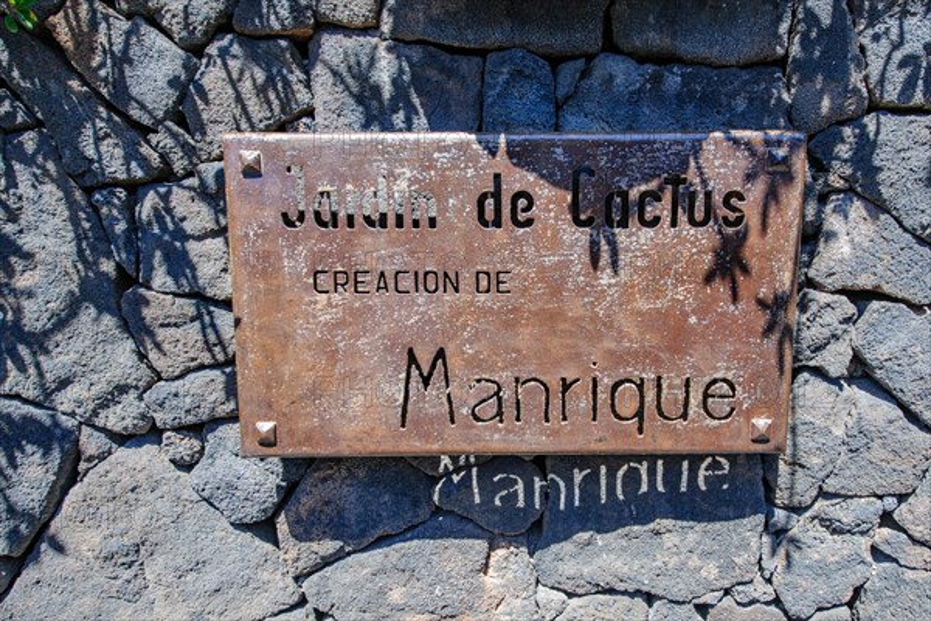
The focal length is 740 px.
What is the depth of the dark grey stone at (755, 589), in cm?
185.0
